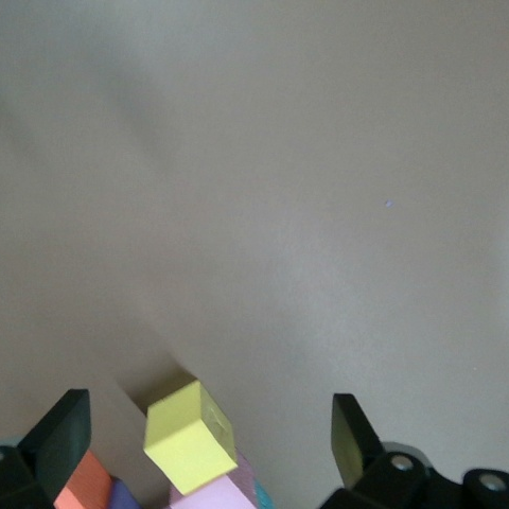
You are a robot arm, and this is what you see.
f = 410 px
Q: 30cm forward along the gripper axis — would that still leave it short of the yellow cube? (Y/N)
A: N
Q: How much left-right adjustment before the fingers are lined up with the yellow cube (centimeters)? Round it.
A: left by 3
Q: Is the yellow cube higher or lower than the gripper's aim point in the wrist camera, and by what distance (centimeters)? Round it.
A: down by 11
